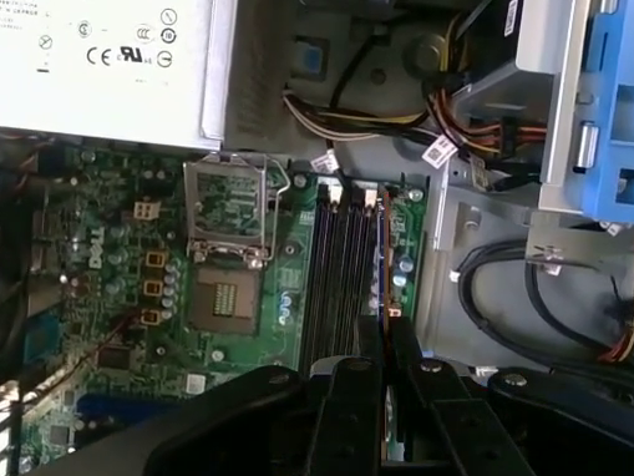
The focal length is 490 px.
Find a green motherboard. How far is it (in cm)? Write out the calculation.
Pixel: (170, 309)
Opposite edges: (56, 305), (304, 320)
Size in the image = sqrt((304 - 56)^2 + (320 - 305)^2) = 248 px
Real size: about 15.8 cm
Distance from the camera = focal length * real size / size in the image = 490 * 15.8 / 248 = 31.2 cm
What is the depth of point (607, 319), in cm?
32.7
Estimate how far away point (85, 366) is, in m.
0.314
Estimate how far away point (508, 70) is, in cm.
16.8
